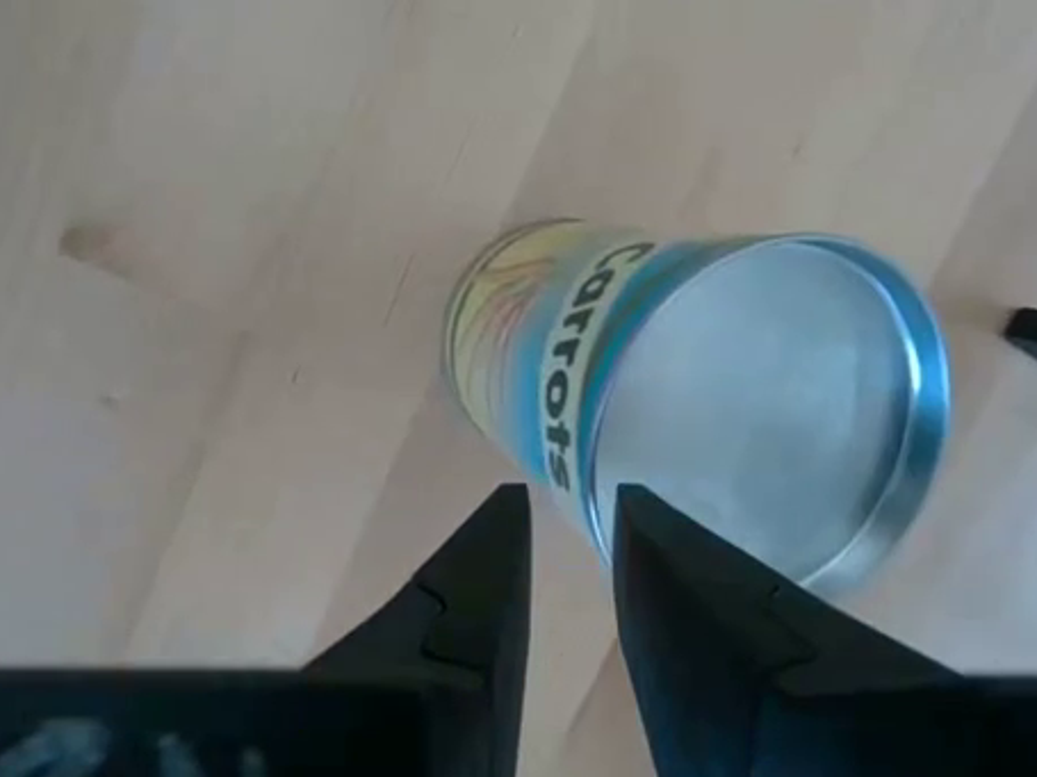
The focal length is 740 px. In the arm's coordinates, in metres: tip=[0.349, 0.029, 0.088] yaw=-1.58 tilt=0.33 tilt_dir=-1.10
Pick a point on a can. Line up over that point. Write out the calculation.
Can: pixel (705, 367)
Spot straight below the gripper: (421, 402)
Gap right in the picture ≈ 0.028 m
Gap up in the picture ≈ 0.022 m
Picture right, in the arm's axes = (cos(yaw), sin(yaw)) = (cos(-1.58), sin(-1.58)) = (-0.009, -1.000)
Picture up, in the arm's axes = (-sin(yaw), cos(yaw)) = (1.000, -0.009)
Move = gap right * picture right + gap up * picture up = 0.028 * (-0.009, -1.000) + 0.022 * (1.000, -0.009) = (0.022, -0.028) m
New position = tip + move = (0.349, 0.029) + (0.022, -0.028) = (0.371, 0.001) m
Distance to move = sqrt(0.022^2 + (-0.028)^2) = 0.036 m
Already lined up (within 0.02 m)? 0.036 >= 0.02, so no
